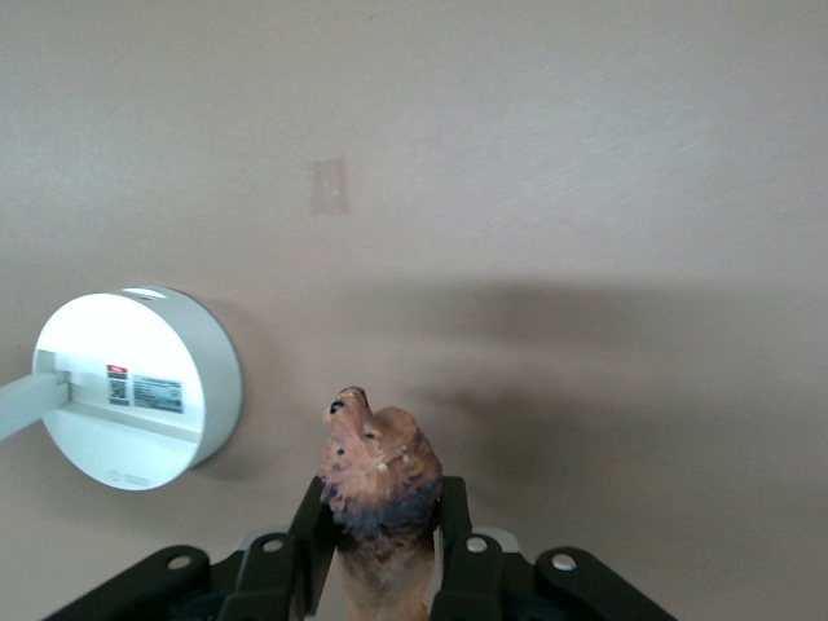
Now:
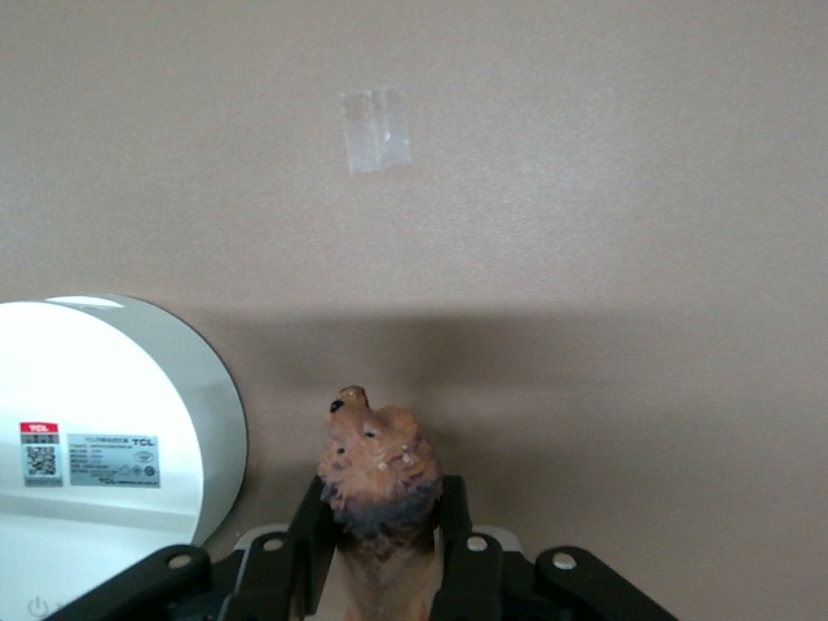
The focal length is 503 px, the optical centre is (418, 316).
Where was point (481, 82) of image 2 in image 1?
[399, 157]
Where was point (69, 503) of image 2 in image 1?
[132, 417]
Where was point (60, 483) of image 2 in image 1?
[128, 404]
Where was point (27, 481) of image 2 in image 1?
[110, 400]
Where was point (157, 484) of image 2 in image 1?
[181, 411]
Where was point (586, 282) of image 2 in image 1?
[467, 305]
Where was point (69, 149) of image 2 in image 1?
[137, 189]
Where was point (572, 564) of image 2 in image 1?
on the gripper
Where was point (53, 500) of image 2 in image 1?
[124, 413]
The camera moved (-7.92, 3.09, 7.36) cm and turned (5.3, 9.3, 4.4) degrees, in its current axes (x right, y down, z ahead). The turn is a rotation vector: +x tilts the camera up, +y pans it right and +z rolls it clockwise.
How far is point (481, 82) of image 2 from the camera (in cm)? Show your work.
In image 1: (399, 157)
Lens distortion: small
Without the rotation = (399, 157) rotated by (-5.3, -9.3, -4.4) degrees = (307, 209)
Disparity in x = 307 - 481 = -174 px
Pixels from centre = 307 - 418 = -111 px
Depth = (focal length × move right - pixels from centre × move ahead) / disparity = (503 × (-7.92) - (-111) × 7.36) / (-174) = (-3983.76 - (-816.96)) / (-174) = -3166.8 / (-174) = 18.2 cm
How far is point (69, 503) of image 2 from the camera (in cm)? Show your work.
In image 1: (132, 417)
Lens distortion: small
Without the rotation = (132, 417) rotated by (-5.3, -9.3, -4.4) degrees = (14, 510)
Disparity in x = 14 - 69 = -55 px
Pixels from centre = 14 - 418 = -404 px
Depth = (focal length × move right - pixels from centre × move ahead) / disparity = (503 × (-7.92) - (-404) × 7.36) / (-55) = (-3983.76 - (-2973.44)) / (-55) = -1010.32 / (-55) = 18.4 cm
